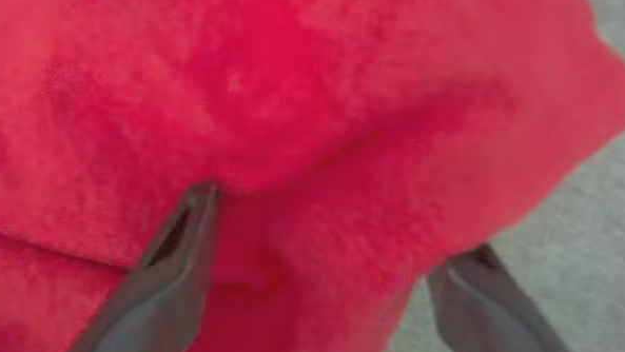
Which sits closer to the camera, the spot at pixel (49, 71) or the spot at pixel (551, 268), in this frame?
spot at pixel (49, 71)
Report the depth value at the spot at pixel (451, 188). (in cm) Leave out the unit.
9.4
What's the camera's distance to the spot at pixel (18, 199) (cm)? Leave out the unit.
10.3
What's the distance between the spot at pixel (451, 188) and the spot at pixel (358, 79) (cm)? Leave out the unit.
3.0
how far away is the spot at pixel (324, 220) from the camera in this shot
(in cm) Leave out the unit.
9.9
